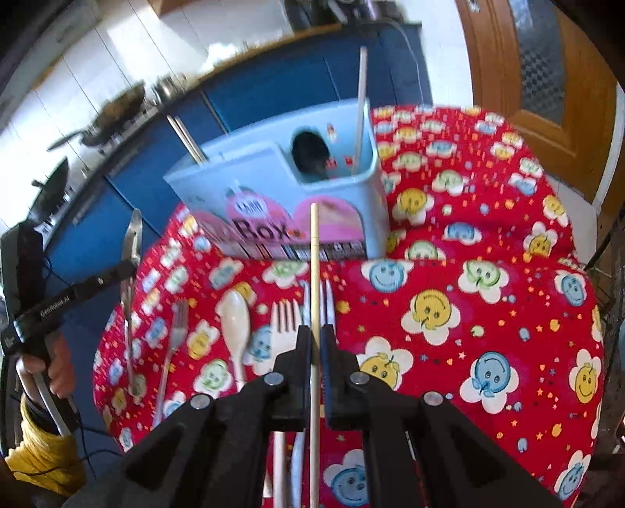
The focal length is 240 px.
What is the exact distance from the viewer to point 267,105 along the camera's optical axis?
0.65 metres

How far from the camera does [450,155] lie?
22.3 cm

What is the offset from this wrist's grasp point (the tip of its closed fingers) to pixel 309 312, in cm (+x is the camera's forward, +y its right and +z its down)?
(4.4, -0.4, -0.7)

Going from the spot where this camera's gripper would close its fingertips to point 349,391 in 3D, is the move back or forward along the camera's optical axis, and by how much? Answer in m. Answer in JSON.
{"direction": "back", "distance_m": 0.058}

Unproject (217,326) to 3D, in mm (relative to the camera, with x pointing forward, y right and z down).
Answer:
(202, -87, 50)

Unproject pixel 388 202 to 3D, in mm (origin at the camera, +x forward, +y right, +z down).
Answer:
(213, 71, -66)

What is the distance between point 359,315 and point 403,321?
31mm

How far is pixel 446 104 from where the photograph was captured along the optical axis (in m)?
1.03

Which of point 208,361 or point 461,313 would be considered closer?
point 461,313

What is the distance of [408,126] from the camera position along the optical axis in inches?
11.22

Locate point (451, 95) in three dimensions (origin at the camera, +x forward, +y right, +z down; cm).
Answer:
(94.9, 81.8, -103.9)

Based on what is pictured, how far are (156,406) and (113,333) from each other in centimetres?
18.3

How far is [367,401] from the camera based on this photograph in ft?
0.21

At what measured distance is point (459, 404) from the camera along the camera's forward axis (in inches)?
4.12

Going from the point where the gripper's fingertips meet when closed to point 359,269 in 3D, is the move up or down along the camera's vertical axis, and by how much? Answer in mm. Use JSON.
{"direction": "up", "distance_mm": 38}

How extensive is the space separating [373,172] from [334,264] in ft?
0.27

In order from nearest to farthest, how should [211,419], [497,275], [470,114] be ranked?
[211,419]
[497,275]
[470,114]

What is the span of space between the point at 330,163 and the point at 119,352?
357 millimetres

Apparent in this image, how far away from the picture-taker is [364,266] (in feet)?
0.61

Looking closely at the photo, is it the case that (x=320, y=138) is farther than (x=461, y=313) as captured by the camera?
Yes

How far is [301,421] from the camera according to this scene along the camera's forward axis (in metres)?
0.06

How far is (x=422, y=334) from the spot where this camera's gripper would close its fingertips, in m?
0.07

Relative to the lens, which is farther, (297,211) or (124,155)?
(124,155)

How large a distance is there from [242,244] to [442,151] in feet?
0.83

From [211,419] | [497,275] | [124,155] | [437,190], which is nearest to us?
[211,419]

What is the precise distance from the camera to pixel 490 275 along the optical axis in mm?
138

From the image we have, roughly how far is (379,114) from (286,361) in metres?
0.41
